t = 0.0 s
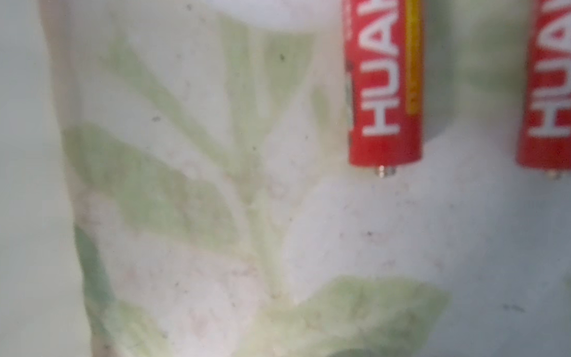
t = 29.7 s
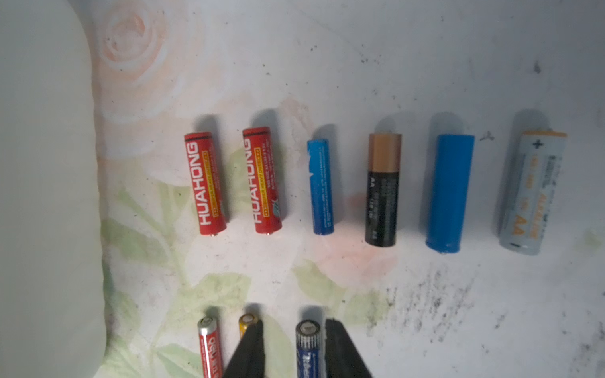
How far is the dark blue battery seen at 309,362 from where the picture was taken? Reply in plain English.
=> The dark blue battery seen at 309,362 lies at roughly 14.3cm from the camera.
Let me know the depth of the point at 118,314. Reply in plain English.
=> The point at 118,314 has a depth from the camera of 16.0cm.
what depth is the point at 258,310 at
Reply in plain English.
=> Along the camera's viewing axis, the point at 258,310 is 15.2cm out.
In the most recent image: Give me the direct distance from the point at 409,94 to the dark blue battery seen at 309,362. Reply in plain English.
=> Measured in 3D, the distance from the point at 409,94 to the dark blue battery seen at 309,362 is 13.4cm.
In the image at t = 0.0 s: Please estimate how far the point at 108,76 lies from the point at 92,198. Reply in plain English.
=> The straight-line distance between the point at 108,76 and the point at 92,198 is 2.7cm.
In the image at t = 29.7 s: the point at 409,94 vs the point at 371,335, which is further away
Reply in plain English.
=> Comparing how far the point at 409,94 and the point at 371,335 are from the camera, the farther is the point at 371,335.
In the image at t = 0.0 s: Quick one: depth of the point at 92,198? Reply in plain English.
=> Relative to the camera, the point at 92,198 sits at a depth of 8.9cm.
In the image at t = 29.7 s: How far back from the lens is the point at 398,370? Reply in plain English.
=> The distance from the camera to the point at 398,370 is 15.1cm.
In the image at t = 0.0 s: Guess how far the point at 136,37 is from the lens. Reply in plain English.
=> Seen from the camera, the point at 136,37 lies at a depth of 7.8cm.
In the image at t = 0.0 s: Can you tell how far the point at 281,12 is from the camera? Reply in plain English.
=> The estimated depth of the point at 281,12 from the camera is 7.0cm.
